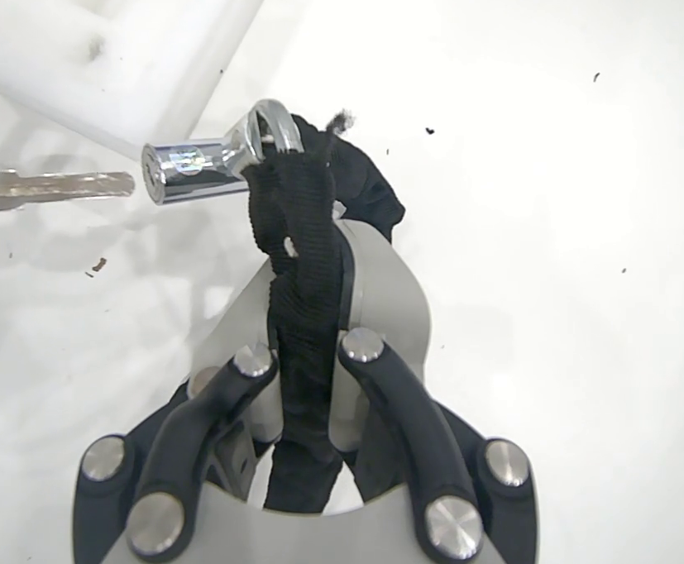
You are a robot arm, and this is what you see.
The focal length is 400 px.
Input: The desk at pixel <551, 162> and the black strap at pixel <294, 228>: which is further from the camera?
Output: The desk.
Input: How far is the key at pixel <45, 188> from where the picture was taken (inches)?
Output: 3.8 inches.
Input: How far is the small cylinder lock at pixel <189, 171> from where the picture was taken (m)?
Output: 0.104 metres.
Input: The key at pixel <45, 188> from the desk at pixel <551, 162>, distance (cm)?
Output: 26.3 centimetres.
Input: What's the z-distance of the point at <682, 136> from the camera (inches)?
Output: 10.6 inches.
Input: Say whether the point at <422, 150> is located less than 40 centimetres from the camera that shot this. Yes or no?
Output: Yes.
